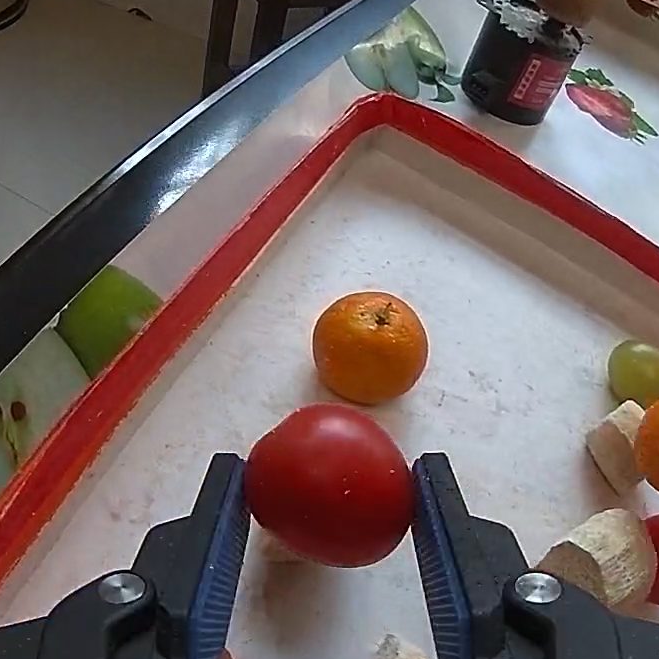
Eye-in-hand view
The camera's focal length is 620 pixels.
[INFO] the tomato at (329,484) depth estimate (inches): 4
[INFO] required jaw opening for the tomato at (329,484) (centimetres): 3
